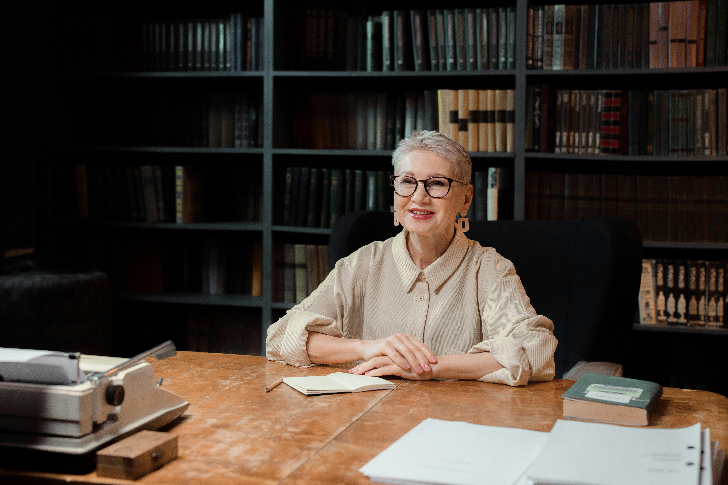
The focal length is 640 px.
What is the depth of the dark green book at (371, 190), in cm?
285.9
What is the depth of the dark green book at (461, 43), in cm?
273.0
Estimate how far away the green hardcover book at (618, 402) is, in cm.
106.9
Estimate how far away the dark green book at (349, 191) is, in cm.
288.3
